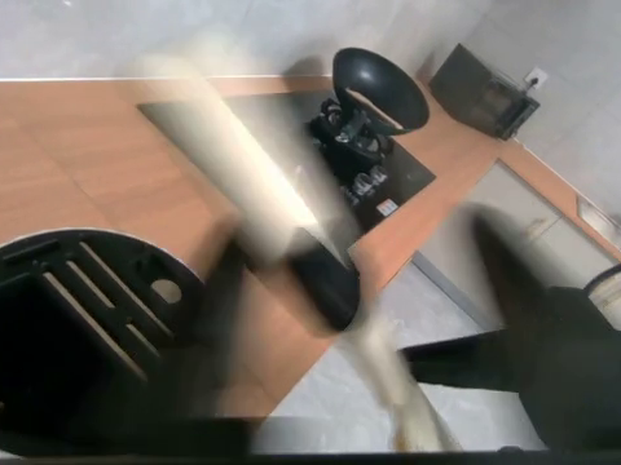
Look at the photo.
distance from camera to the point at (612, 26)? Maybe 1.56 m.
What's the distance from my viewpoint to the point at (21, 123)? I'd estimate 0.57 m.
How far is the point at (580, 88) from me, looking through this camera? Maybe 1.67 m.
